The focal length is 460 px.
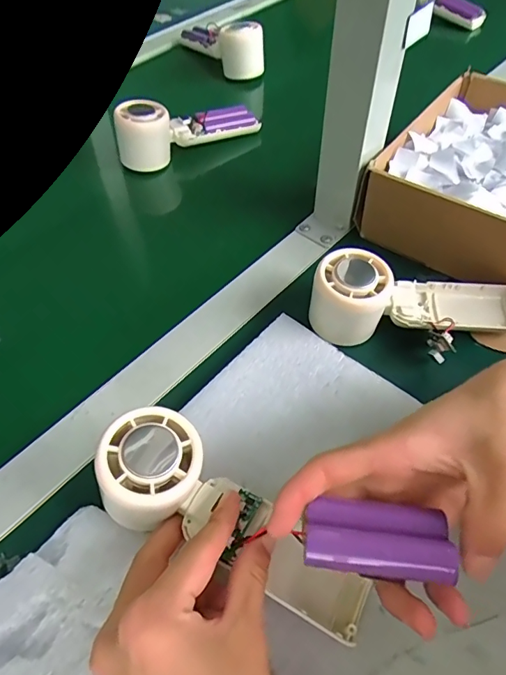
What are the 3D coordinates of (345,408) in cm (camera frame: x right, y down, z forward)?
(6.4, 5.0, 32.4)

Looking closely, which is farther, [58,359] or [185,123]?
[58,359]

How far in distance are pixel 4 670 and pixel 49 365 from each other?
0.801 metres

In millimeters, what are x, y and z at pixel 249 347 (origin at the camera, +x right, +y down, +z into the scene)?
(-3, 8, 353)

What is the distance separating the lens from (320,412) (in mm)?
323

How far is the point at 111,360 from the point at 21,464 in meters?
0.727

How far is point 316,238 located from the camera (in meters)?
0.434

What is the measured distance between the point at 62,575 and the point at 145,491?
0.272 feet

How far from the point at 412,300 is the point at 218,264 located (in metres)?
0.636

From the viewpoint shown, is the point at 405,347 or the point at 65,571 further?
the point at 405,347

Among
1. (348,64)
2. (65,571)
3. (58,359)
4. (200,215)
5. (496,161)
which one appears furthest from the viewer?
(58,359)

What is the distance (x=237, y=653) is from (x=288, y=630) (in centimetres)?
6.0

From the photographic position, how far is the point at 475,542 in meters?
0.206

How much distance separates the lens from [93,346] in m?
1.005

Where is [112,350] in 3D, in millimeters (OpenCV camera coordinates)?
(-308, 28, 1018)

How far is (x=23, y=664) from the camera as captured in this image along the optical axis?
0.787 feet

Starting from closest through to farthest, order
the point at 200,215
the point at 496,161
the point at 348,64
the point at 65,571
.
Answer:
1. the point at 65,571
2. the point at 348,64
3. the point at 496,161
4. the point at 200,215

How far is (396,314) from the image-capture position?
0.349 m

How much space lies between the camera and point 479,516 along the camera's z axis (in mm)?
206

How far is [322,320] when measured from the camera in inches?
13.95

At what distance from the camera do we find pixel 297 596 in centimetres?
25.2

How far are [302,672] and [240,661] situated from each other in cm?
6.4

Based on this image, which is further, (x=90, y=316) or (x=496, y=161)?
(x=90, y=316)
